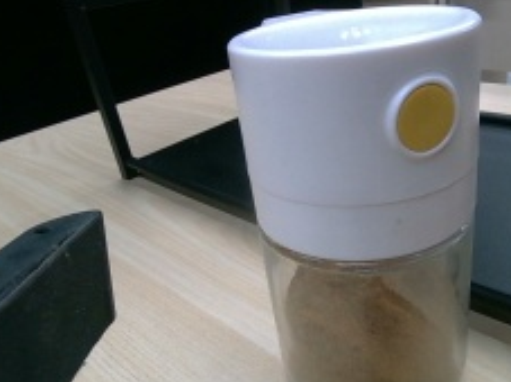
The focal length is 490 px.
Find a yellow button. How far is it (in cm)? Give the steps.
Pixel: (426, 108)
Opposite edges: (414, 151), (436, 87)
Size in the image = √((436 - 414)² + (151 - 87)²) = 68 px
Actual size ≈ 1.4 cm
Depth = focal length × actual size / size in the image = 490 × 1.4 / 68 = 10.1 cm
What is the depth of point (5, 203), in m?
0.388
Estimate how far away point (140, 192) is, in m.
0.381
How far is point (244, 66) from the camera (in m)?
0.109
